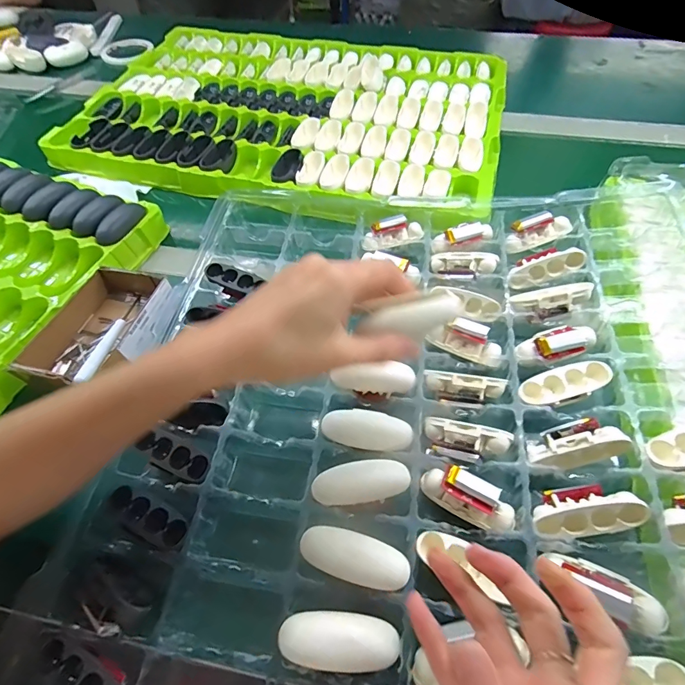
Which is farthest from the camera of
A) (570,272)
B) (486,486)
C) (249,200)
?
(249,200)

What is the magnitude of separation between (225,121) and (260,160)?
0.11 meters

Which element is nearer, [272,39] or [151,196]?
[151,196]

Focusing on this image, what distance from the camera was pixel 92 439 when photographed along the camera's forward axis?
0.22 meters

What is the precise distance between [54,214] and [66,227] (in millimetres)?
18

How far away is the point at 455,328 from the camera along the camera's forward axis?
339 mm

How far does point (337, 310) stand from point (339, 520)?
0.15m

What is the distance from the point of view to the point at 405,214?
1.408 feet

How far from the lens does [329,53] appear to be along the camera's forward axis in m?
0.68

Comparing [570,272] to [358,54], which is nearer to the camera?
[570,272]

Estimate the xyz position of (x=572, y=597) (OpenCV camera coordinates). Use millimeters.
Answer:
(99, 109, 174)

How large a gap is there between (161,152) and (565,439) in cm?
55.1

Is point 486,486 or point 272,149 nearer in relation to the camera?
point 486,486

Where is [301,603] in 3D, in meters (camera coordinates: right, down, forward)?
(-0.025, 0.157, 0.243)

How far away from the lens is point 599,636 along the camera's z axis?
0.549 feet

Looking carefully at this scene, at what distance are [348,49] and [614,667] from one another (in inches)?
32.24

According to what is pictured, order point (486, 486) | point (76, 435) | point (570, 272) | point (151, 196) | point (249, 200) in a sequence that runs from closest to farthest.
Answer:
point (76, 435), point (486, 486), point (570, 272), point (249, 200), point (151, 196)

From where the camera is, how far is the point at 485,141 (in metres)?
0.53

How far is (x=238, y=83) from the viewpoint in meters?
0.63

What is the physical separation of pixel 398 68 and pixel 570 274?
0.48m

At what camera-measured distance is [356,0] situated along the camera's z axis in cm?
204.6

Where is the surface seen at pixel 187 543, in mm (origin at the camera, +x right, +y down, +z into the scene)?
(-99, 128, 259)

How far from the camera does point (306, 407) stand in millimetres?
354
